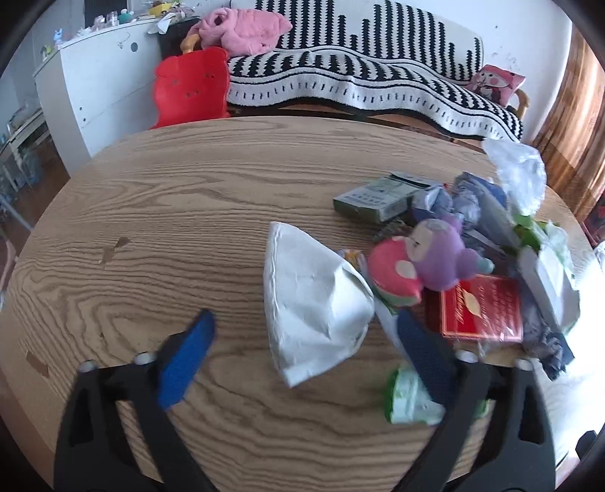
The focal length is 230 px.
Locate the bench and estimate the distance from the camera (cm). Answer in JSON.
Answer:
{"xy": [170, 212], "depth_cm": 20.6}

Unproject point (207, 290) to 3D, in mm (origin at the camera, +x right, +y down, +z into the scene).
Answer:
(-70, 33, 158)

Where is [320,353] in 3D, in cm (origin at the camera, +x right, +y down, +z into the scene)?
(0.8, 4.7, 9.4)

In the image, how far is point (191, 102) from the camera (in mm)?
712

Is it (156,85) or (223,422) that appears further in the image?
(156,85)

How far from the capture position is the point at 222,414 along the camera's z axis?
0.350ft

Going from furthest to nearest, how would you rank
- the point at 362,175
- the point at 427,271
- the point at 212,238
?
the point at 362,175 → the point at 212,238 → the point at 427,271

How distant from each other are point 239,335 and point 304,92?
2.845 feet

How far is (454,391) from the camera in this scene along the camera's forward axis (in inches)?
2.11

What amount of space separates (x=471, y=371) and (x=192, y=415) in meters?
0.149

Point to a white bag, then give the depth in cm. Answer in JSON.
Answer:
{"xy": [314, 303], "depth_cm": 9.3}

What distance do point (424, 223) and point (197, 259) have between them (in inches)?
6.70

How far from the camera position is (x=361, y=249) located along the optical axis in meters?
0.185

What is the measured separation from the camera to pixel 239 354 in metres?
0.132

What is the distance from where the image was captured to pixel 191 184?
0.233 m

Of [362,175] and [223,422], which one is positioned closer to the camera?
[223,422]

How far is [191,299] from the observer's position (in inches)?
6.02

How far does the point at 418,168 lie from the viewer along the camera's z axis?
0.877 ft

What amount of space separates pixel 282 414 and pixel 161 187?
0.258m
